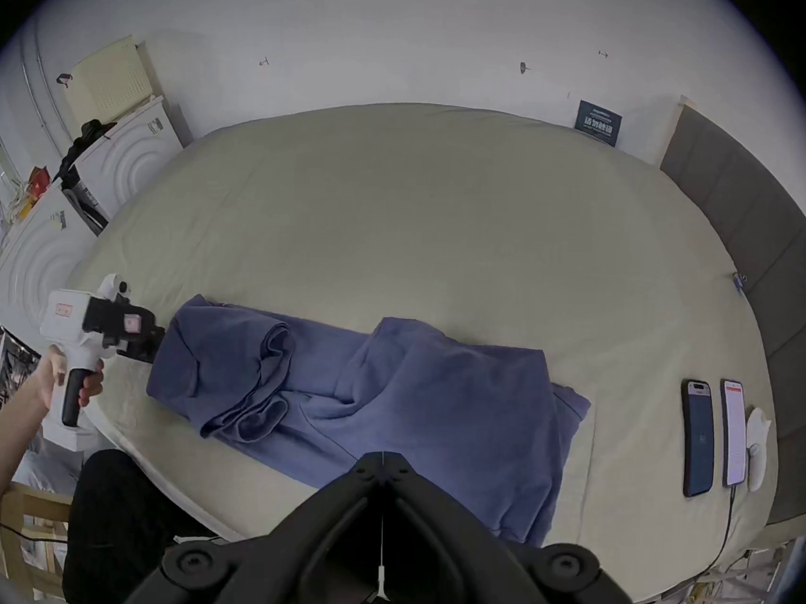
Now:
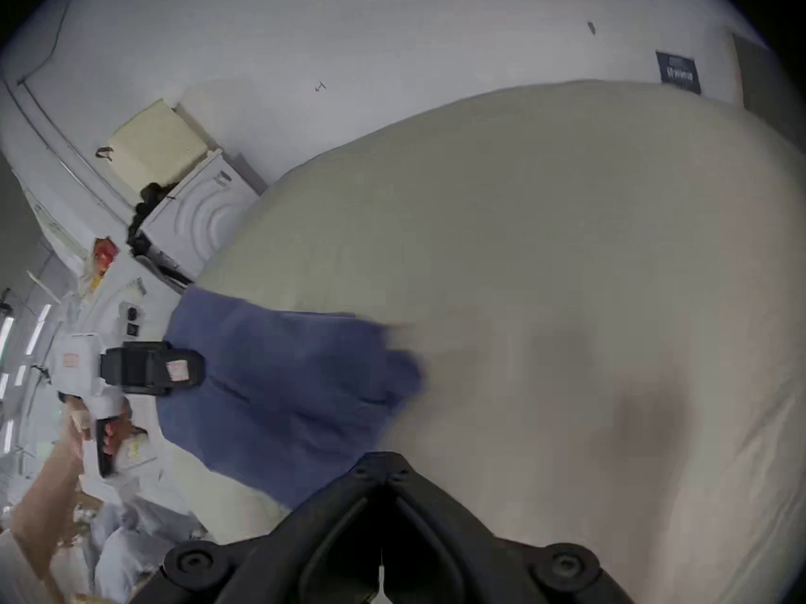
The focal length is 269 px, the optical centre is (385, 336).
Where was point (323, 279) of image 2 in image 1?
[197, 237]
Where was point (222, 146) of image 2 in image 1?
[165, 94]
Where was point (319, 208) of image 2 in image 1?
[217, 178]
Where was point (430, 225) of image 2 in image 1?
[270, 210]
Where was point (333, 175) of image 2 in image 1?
[241, 149]
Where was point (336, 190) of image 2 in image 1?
[234, 165]
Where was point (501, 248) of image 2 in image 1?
[296, 231]
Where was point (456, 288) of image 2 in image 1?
[261, 253]
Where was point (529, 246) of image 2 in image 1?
[312, 232]
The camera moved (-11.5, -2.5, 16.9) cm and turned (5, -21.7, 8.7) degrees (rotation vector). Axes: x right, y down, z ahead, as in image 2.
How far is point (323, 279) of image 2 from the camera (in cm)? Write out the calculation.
In image 1: (197, 237)
Lens distortion: too large to triangulate
Depth ≈ 35.5 cm
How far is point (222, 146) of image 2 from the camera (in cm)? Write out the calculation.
In image 1: (165, 94)
Lens distortion: too large to triangulate
Depth ≈ 103.7 cm
